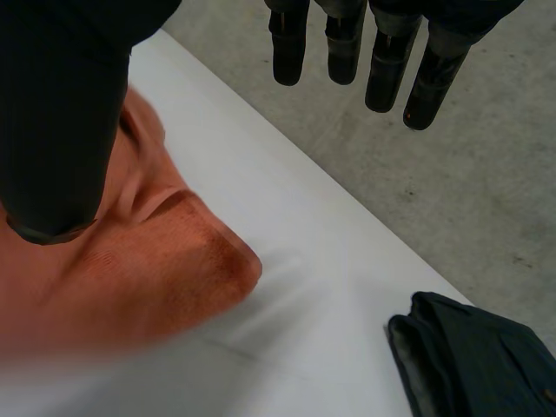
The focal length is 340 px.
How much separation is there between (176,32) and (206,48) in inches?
4.43

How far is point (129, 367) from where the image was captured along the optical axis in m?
0.173

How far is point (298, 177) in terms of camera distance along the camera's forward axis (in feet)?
1.867

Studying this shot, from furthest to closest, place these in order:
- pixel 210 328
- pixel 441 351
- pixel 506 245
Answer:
pixel 506 245, pixel 441 351, pixel 210 328

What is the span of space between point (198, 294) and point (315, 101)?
568mm

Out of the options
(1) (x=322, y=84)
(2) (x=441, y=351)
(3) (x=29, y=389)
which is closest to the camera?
(3) (x=29, y=389)

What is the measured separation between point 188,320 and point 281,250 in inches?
5.79

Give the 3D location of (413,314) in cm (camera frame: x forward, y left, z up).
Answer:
(32.6, -13.3, -10.5)

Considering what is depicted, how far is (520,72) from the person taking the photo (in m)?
0.535

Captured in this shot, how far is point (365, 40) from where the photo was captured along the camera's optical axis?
0.647 m

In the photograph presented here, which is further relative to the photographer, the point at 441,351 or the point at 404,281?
the point at 404,281

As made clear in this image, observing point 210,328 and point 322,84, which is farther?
point 322,84

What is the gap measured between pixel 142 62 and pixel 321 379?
540 mm

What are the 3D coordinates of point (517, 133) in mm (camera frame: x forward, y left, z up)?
(545, -390, 116)

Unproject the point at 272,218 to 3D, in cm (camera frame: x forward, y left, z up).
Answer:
(39.3, 0.3, -1.5)

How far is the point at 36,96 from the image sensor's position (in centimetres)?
6.1

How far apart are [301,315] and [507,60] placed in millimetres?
541

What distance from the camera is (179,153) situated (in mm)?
382

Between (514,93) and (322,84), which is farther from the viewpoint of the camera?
(322,84)

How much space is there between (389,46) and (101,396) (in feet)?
0.642

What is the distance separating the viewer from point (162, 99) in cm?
47.9

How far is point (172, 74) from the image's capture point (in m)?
0.608

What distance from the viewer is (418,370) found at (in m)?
0.292
